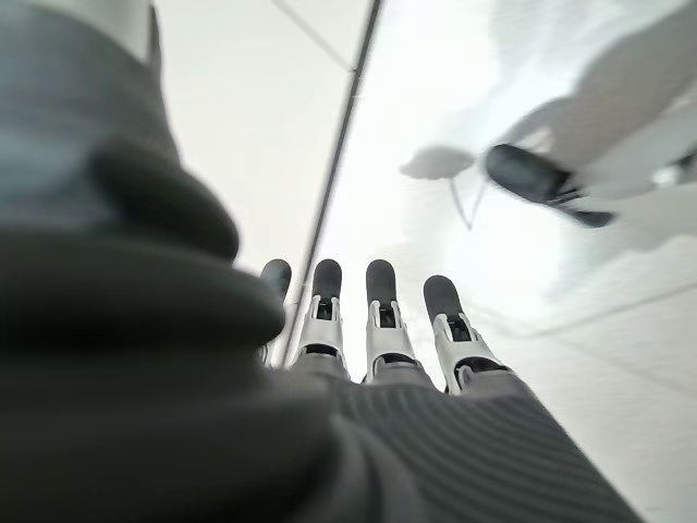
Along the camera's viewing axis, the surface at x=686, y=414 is 431mm out.
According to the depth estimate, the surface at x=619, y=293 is 457mm from the camera.
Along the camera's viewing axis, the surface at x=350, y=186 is 605mm out.
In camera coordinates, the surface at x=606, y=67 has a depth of 429mm.
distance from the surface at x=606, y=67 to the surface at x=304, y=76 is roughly 408mm
